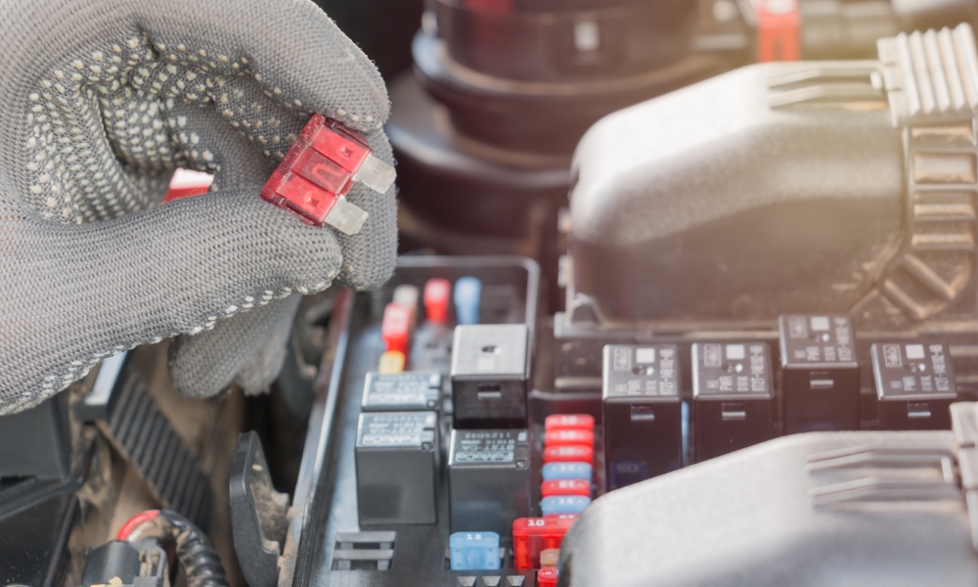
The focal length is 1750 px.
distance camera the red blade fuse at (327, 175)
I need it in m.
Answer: The camera is 0.354 m from the red blade fuse at (327, 175).
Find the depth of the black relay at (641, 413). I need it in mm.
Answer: About 382 mm from the camera.
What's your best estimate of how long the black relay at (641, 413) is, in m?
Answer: 0.030 m end to end.
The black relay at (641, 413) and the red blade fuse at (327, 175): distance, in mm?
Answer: Looks like 88 mm.
